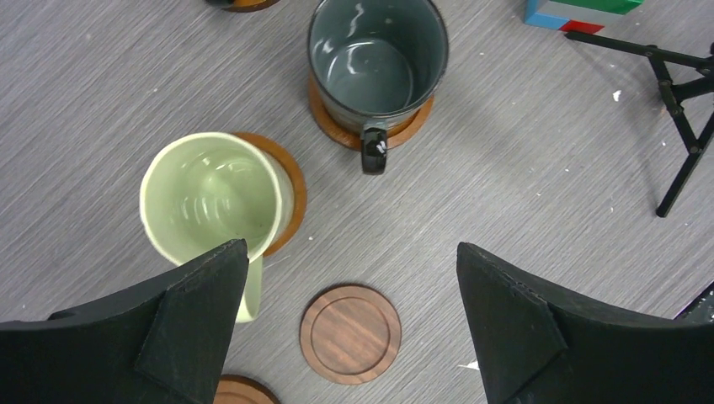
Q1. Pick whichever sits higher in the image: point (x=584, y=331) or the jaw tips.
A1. The jaw tips.

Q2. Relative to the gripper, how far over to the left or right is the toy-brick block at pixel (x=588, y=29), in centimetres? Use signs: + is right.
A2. +20.8

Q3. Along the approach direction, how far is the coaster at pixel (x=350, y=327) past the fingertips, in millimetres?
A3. 40

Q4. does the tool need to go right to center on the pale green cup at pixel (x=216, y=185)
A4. No.

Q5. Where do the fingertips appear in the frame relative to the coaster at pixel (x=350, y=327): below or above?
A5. Above.

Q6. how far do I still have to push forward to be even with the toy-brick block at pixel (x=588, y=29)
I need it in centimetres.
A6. 24.1

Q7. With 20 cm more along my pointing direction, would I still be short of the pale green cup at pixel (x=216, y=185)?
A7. No.

